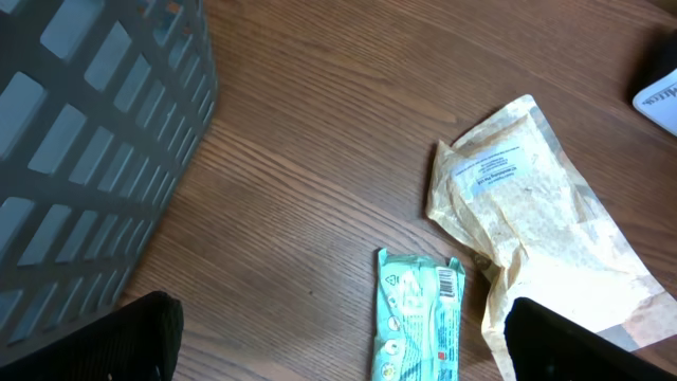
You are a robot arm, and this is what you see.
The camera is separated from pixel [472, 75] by 14.3 in.
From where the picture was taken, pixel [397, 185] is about 13.1 in away.
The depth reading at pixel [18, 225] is 4.9 in.
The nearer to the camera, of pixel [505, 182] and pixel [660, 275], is pixel [505, 182].
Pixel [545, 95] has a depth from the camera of 14.5 in.
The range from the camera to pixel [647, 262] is 13.6 in.
